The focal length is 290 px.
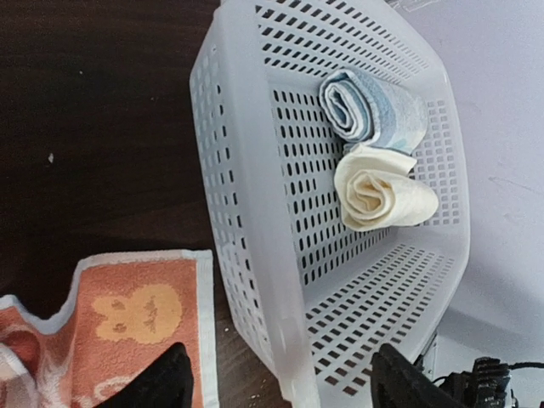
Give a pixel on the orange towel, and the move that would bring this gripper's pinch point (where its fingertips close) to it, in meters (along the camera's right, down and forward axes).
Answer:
[136, 323], offset (-0.086, 0.013, 0.054)

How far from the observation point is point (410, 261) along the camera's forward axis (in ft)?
1.01

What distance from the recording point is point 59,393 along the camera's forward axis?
3.29 inches

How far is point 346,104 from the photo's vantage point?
224 mm

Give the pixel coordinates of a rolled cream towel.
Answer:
[382,197]

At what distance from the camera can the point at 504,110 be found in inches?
15.09

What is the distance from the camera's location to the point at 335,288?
0.26 meters

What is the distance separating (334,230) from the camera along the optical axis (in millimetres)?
275

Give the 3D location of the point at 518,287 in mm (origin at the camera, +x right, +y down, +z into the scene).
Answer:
(470, 147, 414)

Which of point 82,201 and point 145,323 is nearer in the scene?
point 82,201

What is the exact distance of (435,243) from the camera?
33.9cm

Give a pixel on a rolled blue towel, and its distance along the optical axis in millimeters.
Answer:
(374, 106), 221 millimeters

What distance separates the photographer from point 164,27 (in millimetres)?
160

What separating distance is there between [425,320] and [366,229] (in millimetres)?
98

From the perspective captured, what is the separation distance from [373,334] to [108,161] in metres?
0.22

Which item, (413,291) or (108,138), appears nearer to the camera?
(108,138)

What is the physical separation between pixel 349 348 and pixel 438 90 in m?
0.31

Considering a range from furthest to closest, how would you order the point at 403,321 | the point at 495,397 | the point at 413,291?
the point at 413,291 → the point at 403,321 → the point at 495,397

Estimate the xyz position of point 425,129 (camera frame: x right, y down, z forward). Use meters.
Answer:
(0.171, -0.097, 0.295)

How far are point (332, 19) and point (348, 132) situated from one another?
101mm
